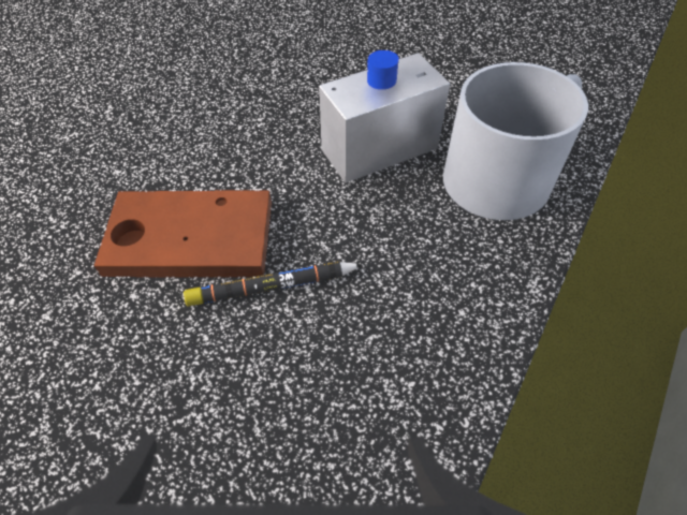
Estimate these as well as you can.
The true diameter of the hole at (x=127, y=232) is 2.7cm.
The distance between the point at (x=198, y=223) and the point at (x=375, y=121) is 16.0cm.
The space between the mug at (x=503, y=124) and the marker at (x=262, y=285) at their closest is 10.3cm.
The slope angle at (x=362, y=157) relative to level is 90°.
